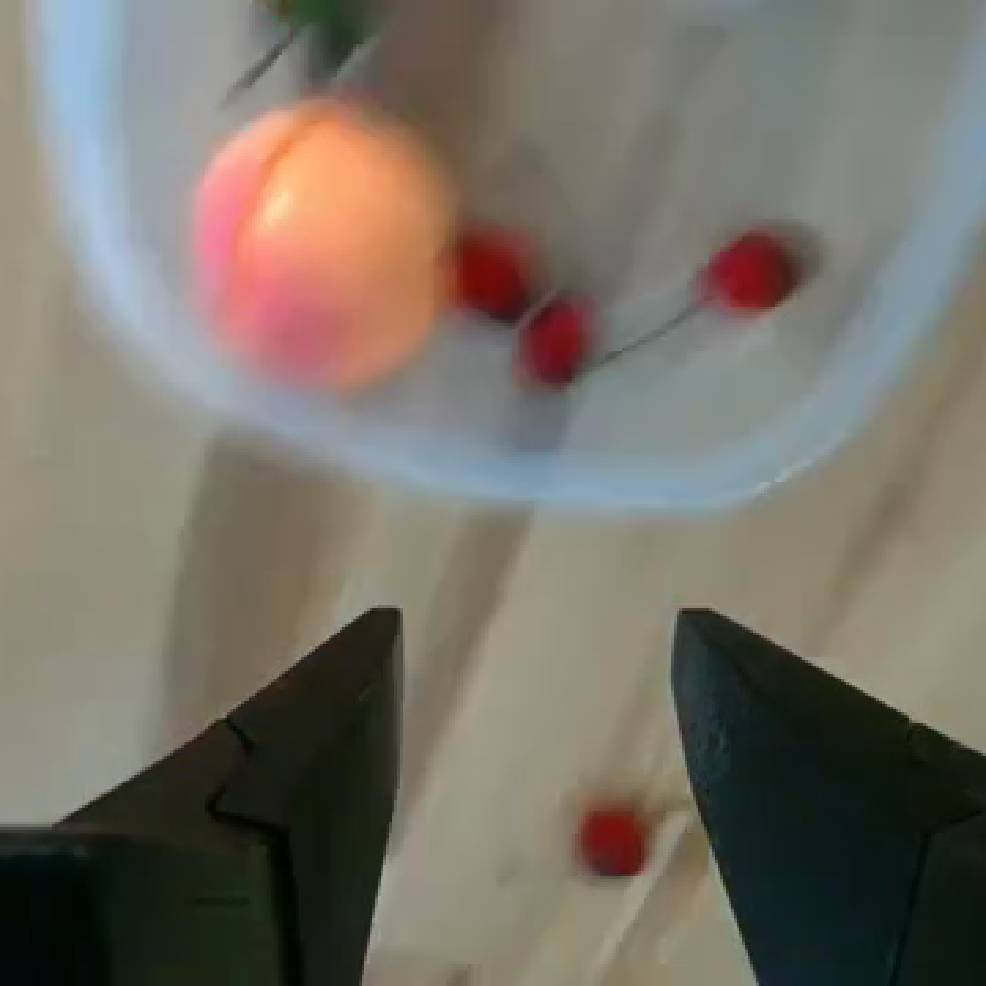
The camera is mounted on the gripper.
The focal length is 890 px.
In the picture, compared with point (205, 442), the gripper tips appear lower.
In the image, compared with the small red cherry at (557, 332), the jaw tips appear lower.
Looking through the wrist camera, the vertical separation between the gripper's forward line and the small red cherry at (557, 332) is 2 centimetres up.
